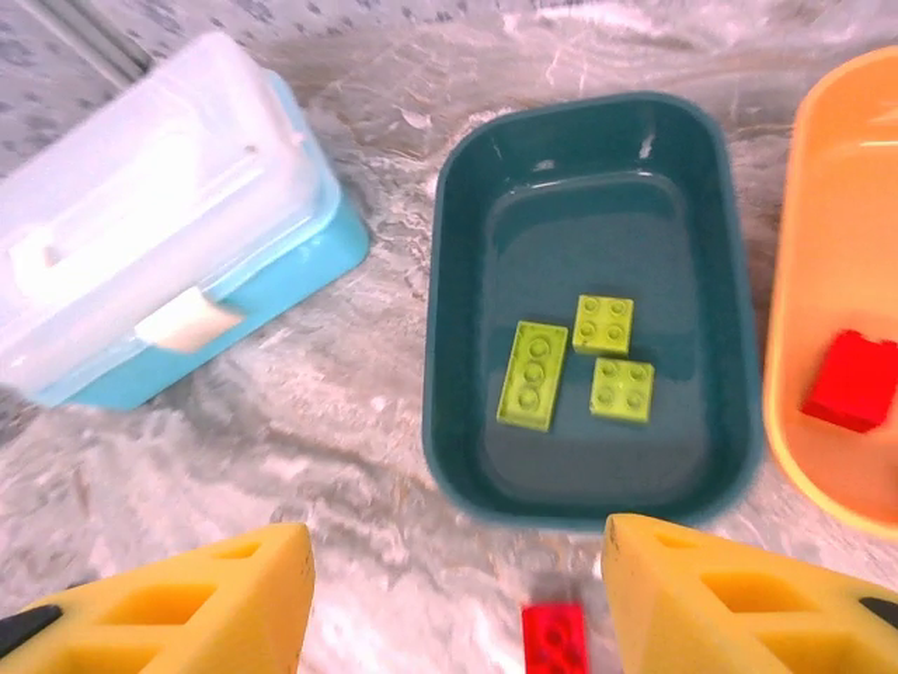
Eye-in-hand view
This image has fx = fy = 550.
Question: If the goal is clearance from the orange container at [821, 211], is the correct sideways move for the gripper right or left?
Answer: Left.

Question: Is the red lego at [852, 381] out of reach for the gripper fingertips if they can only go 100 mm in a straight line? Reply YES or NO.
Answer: YES.

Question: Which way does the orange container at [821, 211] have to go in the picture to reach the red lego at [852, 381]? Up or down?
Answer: Down.

